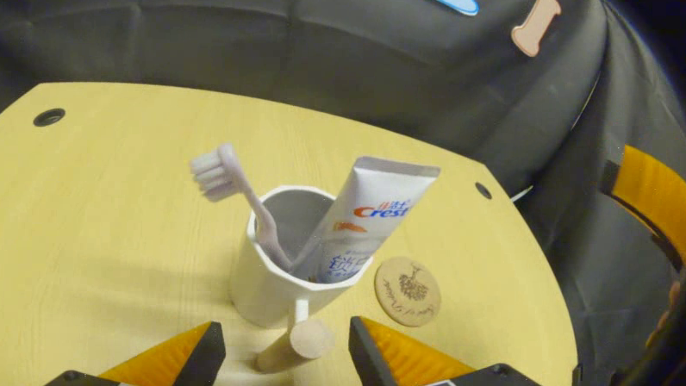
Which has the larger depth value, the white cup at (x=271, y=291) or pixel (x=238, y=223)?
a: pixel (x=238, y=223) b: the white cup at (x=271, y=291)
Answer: a
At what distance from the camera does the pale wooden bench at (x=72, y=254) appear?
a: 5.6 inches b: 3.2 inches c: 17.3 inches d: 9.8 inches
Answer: a
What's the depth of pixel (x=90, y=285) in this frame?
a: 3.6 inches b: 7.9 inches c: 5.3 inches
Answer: c
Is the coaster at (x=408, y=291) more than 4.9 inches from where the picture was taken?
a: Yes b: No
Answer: a
